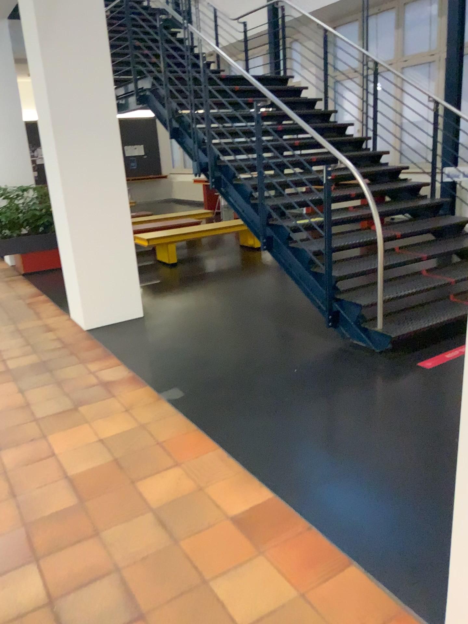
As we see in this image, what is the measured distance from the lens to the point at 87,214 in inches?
183

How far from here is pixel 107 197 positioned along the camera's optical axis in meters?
4.70

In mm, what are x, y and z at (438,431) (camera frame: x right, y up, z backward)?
(1099, -674, -2756)

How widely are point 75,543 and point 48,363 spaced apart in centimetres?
218

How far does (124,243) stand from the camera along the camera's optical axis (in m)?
4.89

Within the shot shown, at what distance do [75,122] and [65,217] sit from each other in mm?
823

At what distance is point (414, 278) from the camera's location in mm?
4371

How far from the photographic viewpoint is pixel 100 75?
4395 millimetres

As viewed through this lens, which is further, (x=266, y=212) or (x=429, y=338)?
(x=266, y=212)

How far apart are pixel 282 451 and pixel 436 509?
2.61 ft

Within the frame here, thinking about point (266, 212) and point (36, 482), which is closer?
point (36, 482)

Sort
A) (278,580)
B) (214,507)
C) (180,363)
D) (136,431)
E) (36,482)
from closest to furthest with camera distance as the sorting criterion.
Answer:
(278,580)
(214,507)
(36,482)
(136,431)
(180,363)

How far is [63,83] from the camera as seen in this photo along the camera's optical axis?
4.38m

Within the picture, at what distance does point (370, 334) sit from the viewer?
13.1 feet

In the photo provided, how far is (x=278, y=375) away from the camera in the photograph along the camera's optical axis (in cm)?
358

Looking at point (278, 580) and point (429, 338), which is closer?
point (278, 580)

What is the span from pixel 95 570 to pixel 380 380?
7.11ft

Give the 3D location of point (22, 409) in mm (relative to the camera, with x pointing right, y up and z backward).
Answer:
(-1364, -675, -3340)

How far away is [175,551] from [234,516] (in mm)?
300

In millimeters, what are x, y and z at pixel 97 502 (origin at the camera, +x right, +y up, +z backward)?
(-622, -905, -2373)

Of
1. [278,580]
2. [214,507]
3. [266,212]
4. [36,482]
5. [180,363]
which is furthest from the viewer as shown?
[266,212]

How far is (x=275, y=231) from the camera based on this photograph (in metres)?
4.73

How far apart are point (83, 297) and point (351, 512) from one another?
3.34 m
